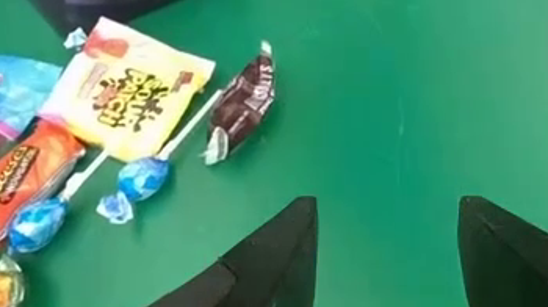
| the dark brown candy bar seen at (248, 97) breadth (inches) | 1 |
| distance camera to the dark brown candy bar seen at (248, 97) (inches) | 11 |
